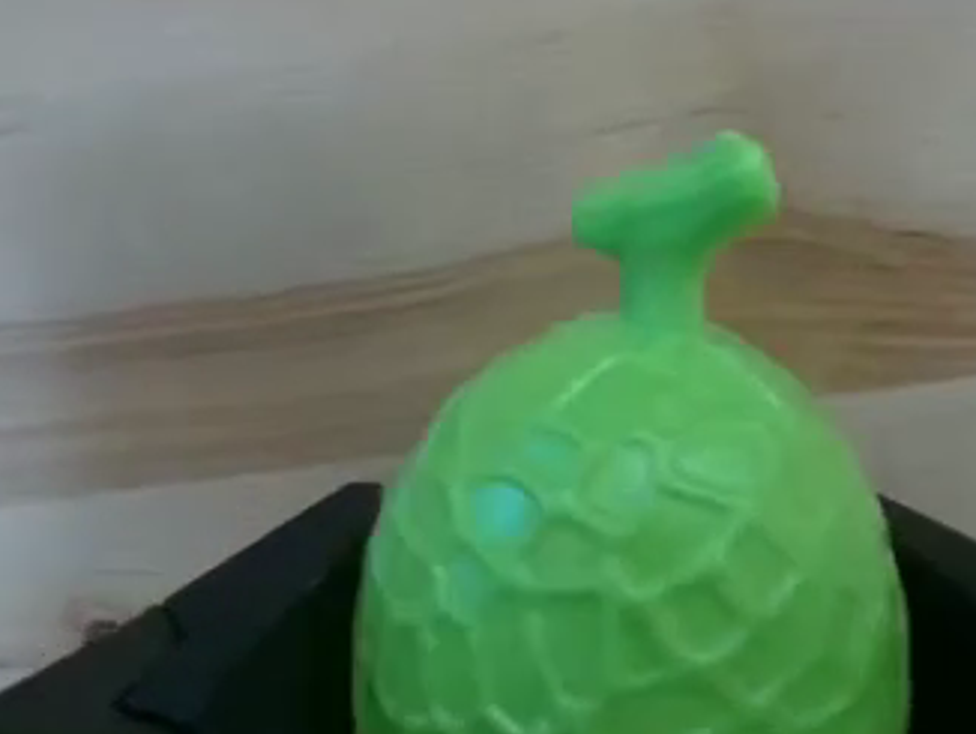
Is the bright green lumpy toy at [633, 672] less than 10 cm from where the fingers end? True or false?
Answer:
true
